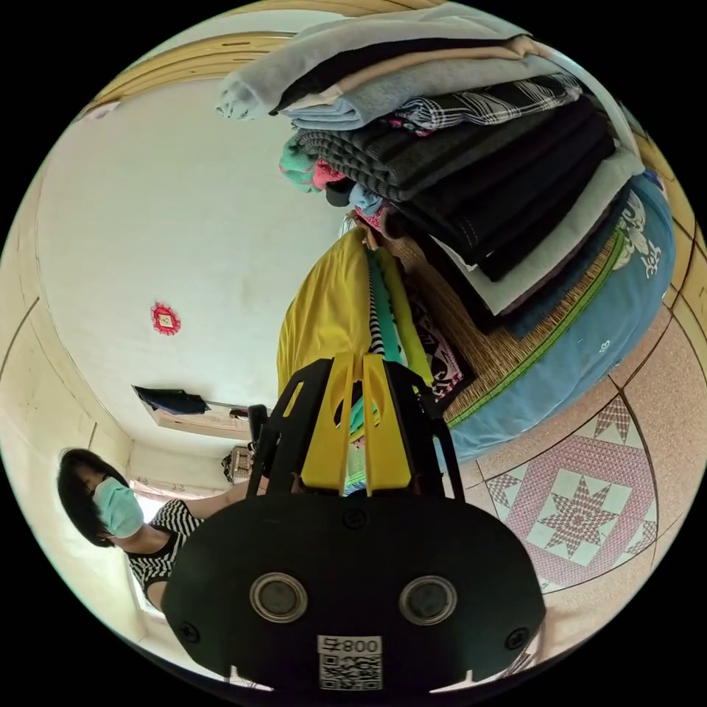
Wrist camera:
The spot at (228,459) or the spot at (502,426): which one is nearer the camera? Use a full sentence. The nearer to the camera, of the spot at (228,459) and the spot at (502,426), is the spot at (502,426).
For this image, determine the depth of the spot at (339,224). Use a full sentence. Along the camera's viewing axis, the spot at (339,224) is 909 mm out.
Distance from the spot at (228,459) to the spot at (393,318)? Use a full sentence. The distance of the spot at (393,318) from the spot at (228,459) is about 3439 mm.
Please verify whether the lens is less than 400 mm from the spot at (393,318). Yep.
